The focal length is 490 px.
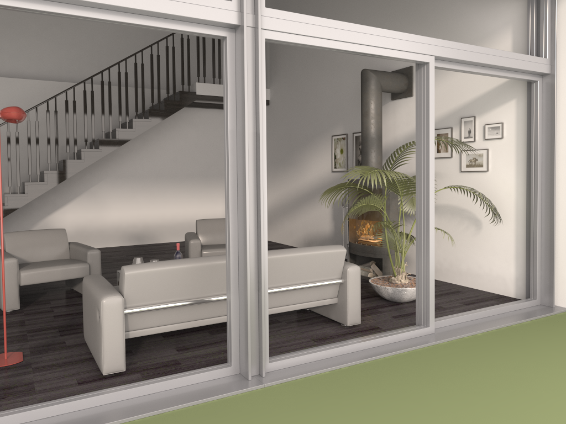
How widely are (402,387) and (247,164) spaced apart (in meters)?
1.65

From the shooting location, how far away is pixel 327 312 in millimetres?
4332

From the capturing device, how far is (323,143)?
26.3ft

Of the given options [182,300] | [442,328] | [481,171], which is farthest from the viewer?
[481,171]

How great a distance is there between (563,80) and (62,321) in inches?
202

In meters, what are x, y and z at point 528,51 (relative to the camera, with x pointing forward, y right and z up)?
(4.71, 2.36, 1.36)

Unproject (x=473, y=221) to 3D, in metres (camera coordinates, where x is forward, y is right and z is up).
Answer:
(5.50, 2.14, -0.32)

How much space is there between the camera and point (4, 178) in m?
8.27

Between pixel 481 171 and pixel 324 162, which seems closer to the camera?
pixel 481 171

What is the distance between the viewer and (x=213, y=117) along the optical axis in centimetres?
1009

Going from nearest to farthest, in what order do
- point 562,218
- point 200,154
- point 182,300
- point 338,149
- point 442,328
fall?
point 182,300
point 442,328
point 562,218
point 338,149
point 200,154

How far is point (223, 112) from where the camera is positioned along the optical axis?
10.2m

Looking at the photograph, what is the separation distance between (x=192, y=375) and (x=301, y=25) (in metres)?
2.33

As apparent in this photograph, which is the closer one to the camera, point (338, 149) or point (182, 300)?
point (182, 300)

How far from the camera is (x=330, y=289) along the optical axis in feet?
13.5

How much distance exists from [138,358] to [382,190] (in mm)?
3457

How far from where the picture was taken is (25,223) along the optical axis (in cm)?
844

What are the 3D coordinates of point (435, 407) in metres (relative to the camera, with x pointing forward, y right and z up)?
(2.72, 0.84, -1.19)

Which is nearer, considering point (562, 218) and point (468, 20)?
point (562, 218)

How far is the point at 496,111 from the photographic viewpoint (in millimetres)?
5208

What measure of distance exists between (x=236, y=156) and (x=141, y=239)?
22.5 feet

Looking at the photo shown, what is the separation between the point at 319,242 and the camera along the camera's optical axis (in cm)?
822

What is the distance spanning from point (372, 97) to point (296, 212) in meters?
3.30
